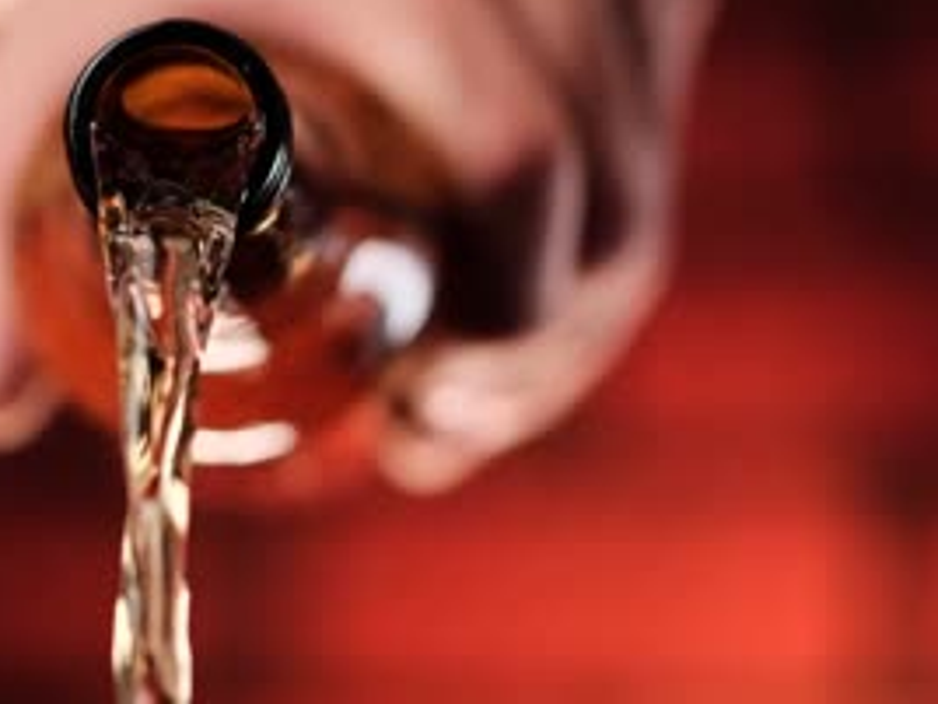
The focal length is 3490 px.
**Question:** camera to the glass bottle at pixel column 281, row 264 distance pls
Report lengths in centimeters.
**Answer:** Approximately 50.5 centimeters

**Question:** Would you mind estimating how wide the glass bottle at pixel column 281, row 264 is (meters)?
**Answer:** Approximately 0.077 meters

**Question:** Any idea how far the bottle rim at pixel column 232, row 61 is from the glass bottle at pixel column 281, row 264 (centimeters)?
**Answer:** Approximately 5.3 centimeters

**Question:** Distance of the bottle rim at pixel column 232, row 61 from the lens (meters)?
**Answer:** Approximately 0.459 meters

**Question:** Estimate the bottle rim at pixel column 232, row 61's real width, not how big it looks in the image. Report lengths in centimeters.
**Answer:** Approximately 2.9 centimeters

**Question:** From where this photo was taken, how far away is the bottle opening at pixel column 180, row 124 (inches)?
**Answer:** Approximately 18.8 inches

